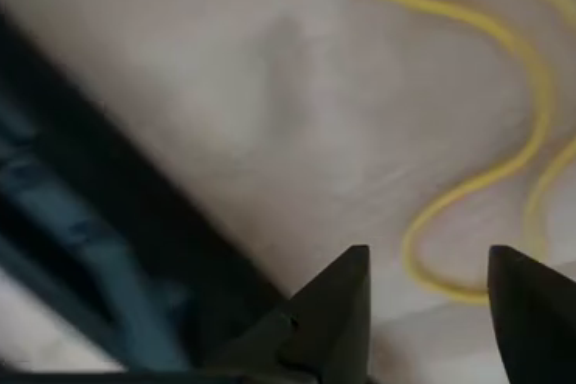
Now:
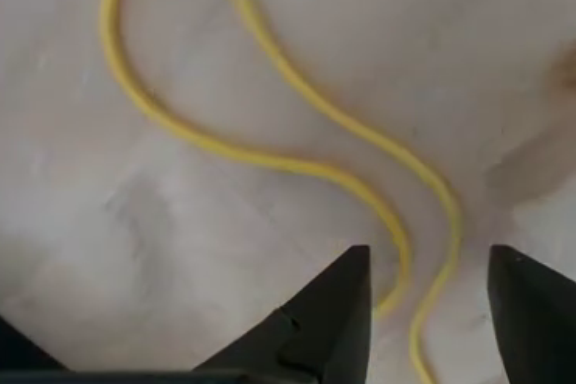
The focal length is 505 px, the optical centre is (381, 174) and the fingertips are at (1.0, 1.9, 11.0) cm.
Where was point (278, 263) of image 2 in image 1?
[403, 107]
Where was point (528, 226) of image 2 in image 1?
out of view
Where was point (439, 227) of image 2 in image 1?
out of view
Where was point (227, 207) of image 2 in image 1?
[366, 49]
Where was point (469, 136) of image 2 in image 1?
out of view
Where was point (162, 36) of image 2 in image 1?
out of view
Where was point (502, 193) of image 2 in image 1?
out of view
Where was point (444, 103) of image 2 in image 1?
out of view
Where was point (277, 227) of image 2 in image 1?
[411, 72]
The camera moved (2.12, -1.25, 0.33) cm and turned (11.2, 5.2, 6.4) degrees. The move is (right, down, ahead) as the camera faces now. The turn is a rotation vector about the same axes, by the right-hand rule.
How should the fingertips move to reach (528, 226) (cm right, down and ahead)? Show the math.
In image 1: out of view, so can't triangulate
Depth ≈ 11.1 cm
Right of the camera = (x - centre x) × depth / focal length = (528 - 381) × 11.1 / 505 = 3.2 cm
Down from the camera = (y - centre y) × depth / focal length = (226 - 174) × 11.1 / 505 = 1.1 cm
Offset = (right, down, depth) - fingertips = (3.2, 1.1, 11.1) - (1.0, 1.9, 11.0) = (2.2, -0.8, 0.1) cm
Between the fingers? maybe
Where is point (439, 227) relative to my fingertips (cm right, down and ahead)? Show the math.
In image 1: out of view, so can't triangulate
Depth ≈ 11.5 cm
Right of the camera = (x - centre x) × depth / focal length = (439 - 381) × 11.5 / 505 = 1.3 cm
Down from the camera = (y - centre y) × depth / focal length = (227 - 174) × 11.5 / 505 = 1.2 cm
Offset = (right, down, depth) - fingertips = (1.3, 1.2, 11.5) - (1.0, 1.9, 11.0) = (0.3, -0.7, 0.5) cm
Between the fingers? maybe
